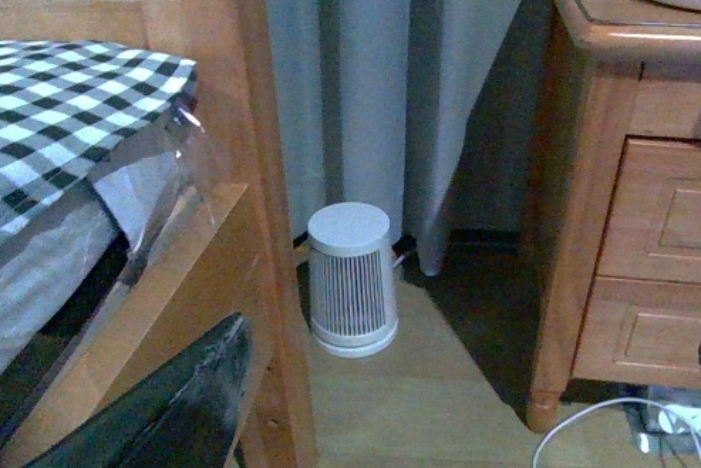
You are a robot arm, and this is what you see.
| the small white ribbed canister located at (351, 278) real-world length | 8.9 in. |
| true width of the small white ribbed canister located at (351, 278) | 4.7 in. |
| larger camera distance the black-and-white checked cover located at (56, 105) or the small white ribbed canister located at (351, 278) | The small white ribbed canister. |
